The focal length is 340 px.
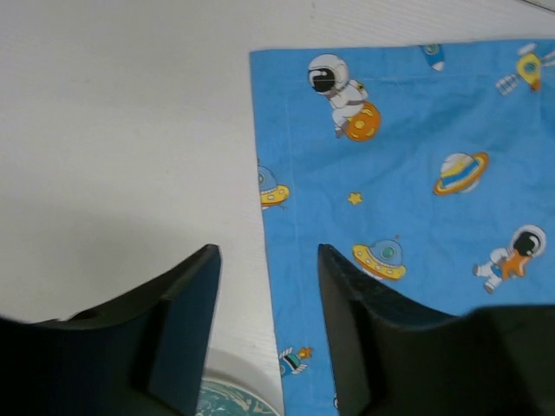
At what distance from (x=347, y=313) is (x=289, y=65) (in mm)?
257

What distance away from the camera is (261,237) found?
0.304 m

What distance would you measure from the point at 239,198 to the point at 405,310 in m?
0.235

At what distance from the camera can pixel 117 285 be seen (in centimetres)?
29.5

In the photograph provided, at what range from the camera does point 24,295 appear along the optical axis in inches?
11.29

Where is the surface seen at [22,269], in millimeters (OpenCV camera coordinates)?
(-218, 48, 284)

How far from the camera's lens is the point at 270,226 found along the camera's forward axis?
304mm

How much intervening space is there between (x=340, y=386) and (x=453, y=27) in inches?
13.08

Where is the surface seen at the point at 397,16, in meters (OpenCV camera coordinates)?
(0.104, -0.174, 0.297)

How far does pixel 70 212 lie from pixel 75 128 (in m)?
0.070

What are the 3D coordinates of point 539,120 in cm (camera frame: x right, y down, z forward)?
(24.9, -8.8, 32.1)

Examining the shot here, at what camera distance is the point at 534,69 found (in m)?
0.316

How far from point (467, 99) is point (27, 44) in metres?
0.378

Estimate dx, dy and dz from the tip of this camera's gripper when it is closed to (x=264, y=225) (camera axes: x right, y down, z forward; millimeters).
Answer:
(-8, -5, 154)

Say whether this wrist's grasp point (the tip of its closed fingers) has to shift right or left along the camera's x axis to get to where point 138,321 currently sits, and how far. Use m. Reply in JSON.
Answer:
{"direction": "left", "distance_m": 0.022}

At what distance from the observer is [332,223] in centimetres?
31.0

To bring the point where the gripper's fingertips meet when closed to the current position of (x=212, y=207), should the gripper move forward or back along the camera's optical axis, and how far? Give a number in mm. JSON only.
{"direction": "forward", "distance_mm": 147}

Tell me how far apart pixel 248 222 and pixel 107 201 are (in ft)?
0.397

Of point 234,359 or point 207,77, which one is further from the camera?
point 234,359

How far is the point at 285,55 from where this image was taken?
28.9 cm

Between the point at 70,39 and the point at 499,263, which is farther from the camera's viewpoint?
the point at 499,263

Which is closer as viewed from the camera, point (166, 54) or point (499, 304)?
point (166, 54)

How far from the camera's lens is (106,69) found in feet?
0.901

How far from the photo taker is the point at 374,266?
0.318m

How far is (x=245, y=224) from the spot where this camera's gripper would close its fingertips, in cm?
15.4
